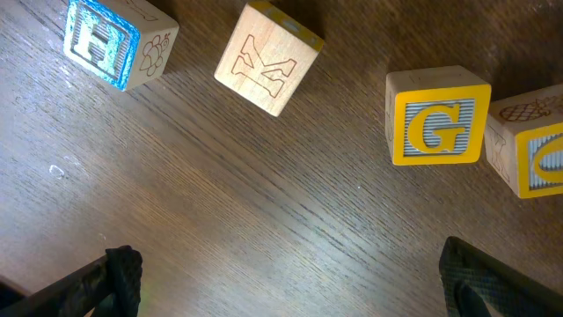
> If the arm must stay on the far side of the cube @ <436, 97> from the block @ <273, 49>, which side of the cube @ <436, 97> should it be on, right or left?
right
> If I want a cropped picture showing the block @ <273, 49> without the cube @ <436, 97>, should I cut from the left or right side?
right
